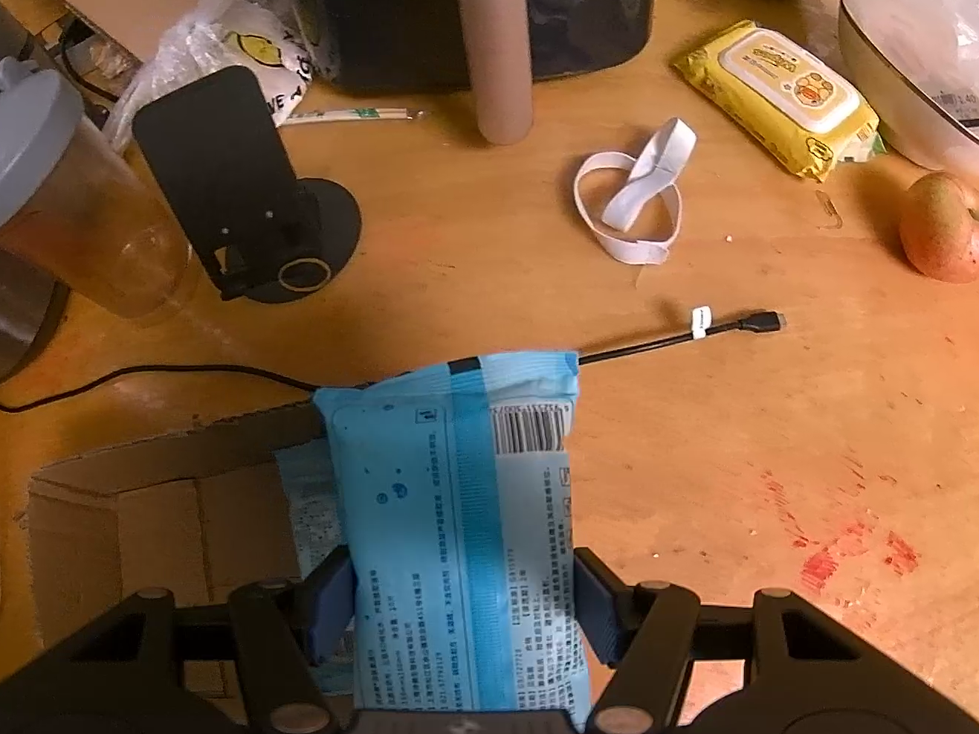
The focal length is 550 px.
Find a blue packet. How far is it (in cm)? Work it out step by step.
Pixel: (464, 520)
Opposite edges: (347, 546), (570, 537)
Apparent size = √((570 − 347)² + (546 − 537)²) = 223 px
Real size ≈ 5.4 cm
Distance from the camera = focal length × real size / apparent size = 550 × 5.4 / 223 = 13.3 cm
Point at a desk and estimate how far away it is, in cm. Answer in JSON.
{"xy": [724, 445], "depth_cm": 26.7}
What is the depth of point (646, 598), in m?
0.09
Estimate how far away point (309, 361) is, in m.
0.30
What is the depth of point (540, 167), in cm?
31.7
